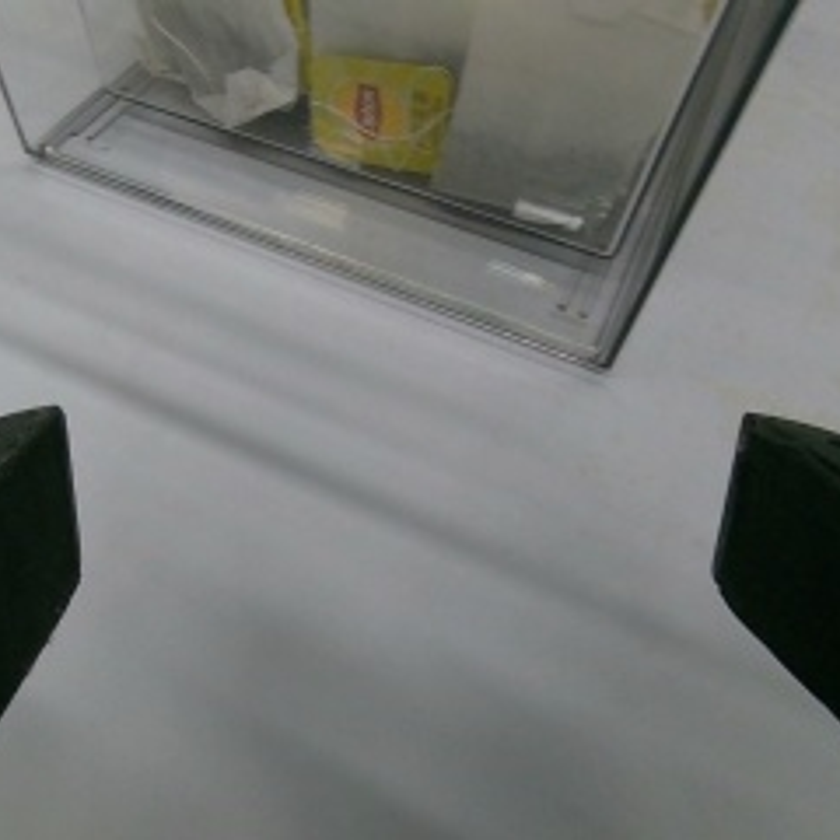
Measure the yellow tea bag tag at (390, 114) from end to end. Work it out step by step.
Actual span ~ 3.1 cm
Edge pixels: (311, 100), (442, 124)
Apparent span = sqrt((442 - 311)**2 + (124 - 100)**2) = 133 px
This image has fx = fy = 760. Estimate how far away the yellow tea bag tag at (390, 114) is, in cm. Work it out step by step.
Depth = focal length * actual span / apparent span = 760 * 3.1 / 133 = 17.7 cm
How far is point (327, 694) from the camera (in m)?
0.125
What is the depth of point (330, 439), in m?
0.152
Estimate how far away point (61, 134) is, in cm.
20.4
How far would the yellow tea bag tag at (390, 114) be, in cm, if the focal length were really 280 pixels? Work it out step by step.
Depth = focal length * actual span / apparent span = 280 * 3.1 / 133 = 6.5 cm
